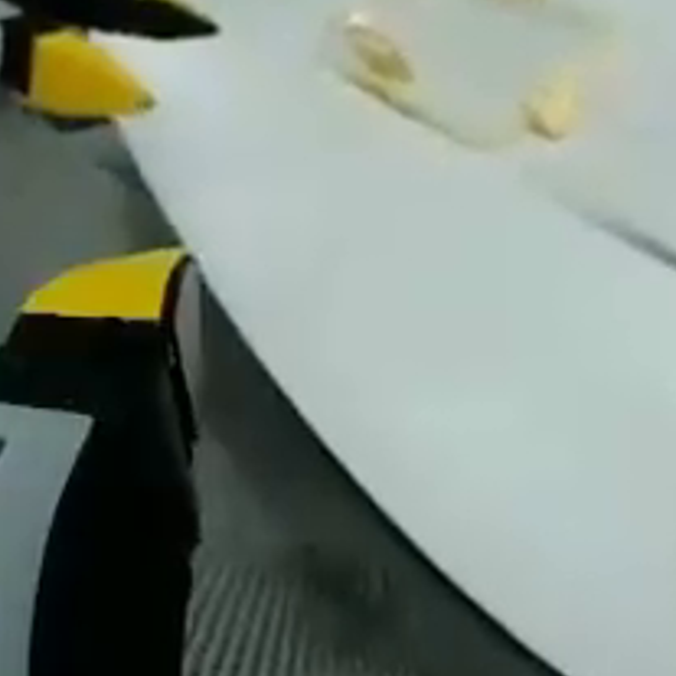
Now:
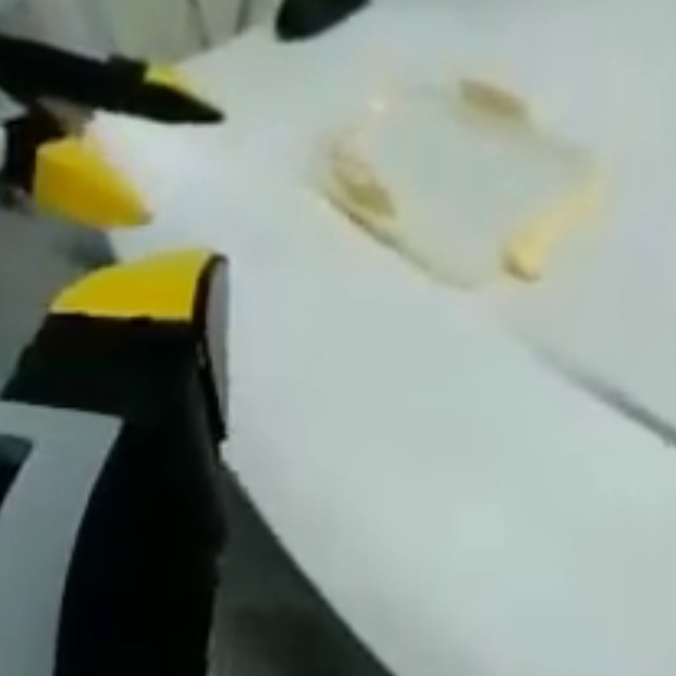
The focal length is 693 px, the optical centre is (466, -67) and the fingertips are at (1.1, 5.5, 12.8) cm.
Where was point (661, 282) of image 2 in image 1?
out of view
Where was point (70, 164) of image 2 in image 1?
[70, 53]
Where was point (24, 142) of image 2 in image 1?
[20, 41]
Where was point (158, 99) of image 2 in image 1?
[157, 15]
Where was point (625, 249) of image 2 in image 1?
[647, 106]
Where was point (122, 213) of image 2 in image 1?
[127, 99]
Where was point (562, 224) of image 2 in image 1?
[584, 86]
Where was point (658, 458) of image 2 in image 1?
out of view
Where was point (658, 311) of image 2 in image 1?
out of view
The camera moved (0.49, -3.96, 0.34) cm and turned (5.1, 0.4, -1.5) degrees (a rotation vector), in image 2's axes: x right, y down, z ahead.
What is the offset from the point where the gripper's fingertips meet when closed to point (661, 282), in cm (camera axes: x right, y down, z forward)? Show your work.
Match in image 1: out of view, so can't triangulate
Depth by eye ≈ 26.4 cm
Right of the camera ≈ 8.4 cm
Down from the camera ≈ 15.1 cm
Offset = (right, down, depth) - fingertips = (8.4, 15.1, 26.4) - (1.1, 5.5, 12.8) = (7.3, 9.6, 13.6) cm
Between the fingers? no
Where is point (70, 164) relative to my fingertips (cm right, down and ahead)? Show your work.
Match in image 1: (70, 53)
Lens distortion: too large to triangulate
Depth by eye ≈ 22.7 cm
Right of the camera ≈ -15.5 cm
Down from the camera ≈ 9.0 cm
Offset = (right, down, depth) - fingertips = (-15.5, 9.0, 22.7) - (1.1, 5.5, 12.8) = (-16.6, 3.5, 9.9) cm
Between the fingers? no
